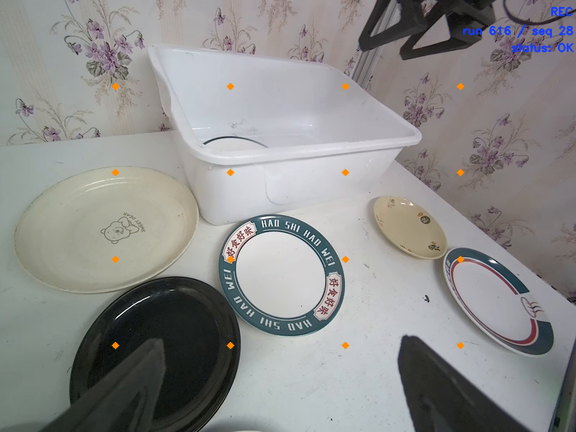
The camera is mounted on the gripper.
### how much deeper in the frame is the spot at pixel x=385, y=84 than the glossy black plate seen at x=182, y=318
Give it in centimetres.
around 46.9 centimetres

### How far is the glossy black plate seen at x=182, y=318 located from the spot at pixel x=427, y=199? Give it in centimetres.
around 57.9 centimetres

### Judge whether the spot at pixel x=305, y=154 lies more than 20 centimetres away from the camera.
yes

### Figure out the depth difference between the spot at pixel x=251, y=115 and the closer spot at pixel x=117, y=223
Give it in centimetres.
around 24.2 centimetres

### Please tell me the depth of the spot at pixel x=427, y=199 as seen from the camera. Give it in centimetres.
around 59.6 centimetres

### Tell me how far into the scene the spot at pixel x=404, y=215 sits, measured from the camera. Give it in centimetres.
around 52.3 centimetres

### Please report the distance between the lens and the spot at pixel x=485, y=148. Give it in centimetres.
around 60.1 centimetres

